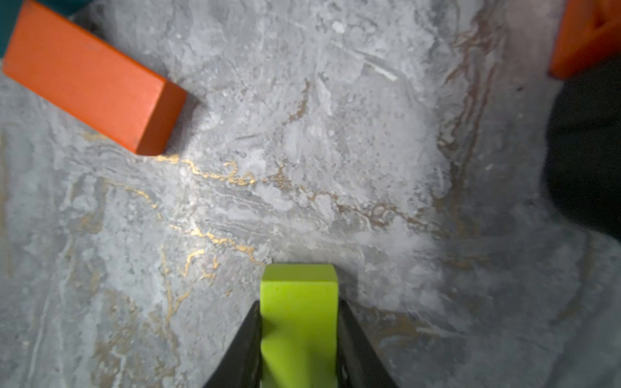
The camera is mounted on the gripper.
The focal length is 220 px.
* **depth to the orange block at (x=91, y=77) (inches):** 3.1
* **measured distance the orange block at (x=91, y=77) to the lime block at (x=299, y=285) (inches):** 4.0
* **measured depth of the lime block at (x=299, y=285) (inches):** 3.1
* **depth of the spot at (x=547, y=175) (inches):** 3.5
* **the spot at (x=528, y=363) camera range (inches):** 3.9
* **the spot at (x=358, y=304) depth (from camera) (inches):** 3.8
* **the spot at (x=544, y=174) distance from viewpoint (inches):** 3.5
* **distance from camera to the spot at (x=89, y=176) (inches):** 3.7
